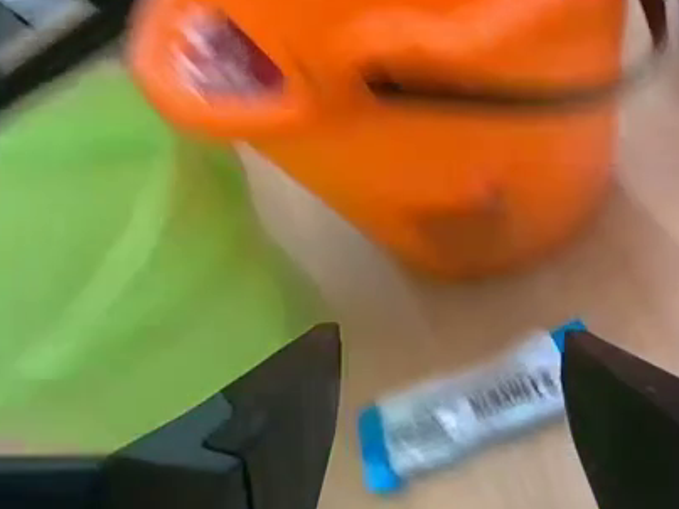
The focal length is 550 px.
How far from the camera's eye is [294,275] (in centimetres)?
27.1

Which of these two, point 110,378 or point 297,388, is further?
point 110,378

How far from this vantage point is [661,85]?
0.774 feet

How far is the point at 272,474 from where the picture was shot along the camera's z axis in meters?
0.067

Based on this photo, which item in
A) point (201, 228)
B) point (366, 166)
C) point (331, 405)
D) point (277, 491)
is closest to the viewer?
point (277, 491)

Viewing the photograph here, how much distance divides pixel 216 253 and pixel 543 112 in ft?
0.351

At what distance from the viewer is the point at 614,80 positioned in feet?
0.472

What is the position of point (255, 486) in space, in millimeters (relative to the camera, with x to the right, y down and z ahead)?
(-9, 26, 62)

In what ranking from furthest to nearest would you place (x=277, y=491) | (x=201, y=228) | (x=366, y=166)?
(x=201, y=228) > (x=366, y=166) > (x=277, y=491)

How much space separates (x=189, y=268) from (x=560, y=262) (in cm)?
14.3

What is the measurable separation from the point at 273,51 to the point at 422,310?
125 millimetres

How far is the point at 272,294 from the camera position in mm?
215

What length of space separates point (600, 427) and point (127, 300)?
0.404ft

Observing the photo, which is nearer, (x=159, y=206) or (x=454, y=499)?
(x=159, y=206)

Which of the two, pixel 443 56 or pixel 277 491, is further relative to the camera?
pixel 443 56

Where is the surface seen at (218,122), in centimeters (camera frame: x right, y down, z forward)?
(-2.8, -3.1, 13.4)

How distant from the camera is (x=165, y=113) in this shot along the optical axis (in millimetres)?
151

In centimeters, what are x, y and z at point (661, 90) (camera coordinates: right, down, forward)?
(14.8, -7.6, 23.4)

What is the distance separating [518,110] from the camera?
0.406 ft

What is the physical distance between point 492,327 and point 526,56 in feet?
0.419

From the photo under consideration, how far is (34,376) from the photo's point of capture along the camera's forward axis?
0.147 metres

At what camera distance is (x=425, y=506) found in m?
0.194

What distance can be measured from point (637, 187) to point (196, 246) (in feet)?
0.576
